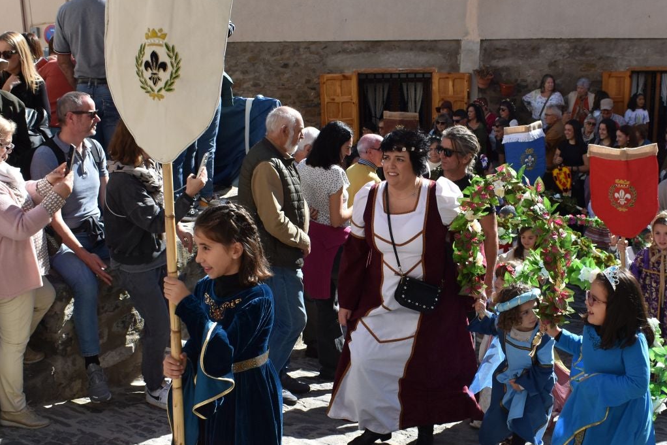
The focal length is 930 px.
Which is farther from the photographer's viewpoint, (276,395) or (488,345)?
(488,345)

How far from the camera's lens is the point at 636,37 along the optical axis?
54.1 ft

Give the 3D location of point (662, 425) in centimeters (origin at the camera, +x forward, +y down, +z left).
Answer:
(673, 151, -244)

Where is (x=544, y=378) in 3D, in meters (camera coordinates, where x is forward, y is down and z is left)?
(5.55, 0.94, -1.28)

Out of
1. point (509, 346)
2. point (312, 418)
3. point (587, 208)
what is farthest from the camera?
point (587, 208)

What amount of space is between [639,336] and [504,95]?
12.2 metres

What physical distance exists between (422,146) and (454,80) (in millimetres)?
11189

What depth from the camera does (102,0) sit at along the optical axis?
7.74 m

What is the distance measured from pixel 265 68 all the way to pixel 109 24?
12838 mm

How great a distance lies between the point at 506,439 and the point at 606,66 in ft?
40.1

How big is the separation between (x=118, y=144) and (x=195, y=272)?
188cm

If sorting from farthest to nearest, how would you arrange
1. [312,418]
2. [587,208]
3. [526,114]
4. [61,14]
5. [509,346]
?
[526,114] > [587,208] > [61,14] > [312,418] > [509,346]

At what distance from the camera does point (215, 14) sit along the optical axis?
4.25 m

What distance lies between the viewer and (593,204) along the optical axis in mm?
7371

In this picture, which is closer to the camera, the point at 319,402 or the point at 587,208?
the point at 319,402

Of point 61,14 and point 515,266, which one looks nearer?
point 515,266

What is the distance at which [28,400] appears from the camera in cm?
613

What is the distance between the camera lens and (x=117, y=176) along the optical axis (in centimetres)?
582

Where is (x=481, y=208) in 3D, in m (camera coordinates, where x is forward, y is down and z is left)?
(5.68, -0.09, -0.91)

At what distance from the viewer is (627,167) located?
722 cm

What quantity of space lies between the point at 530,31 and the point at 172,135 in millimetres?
13314

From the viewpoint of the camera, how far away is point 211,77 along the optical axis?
4311mm

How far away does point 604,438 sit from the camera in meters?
4.74
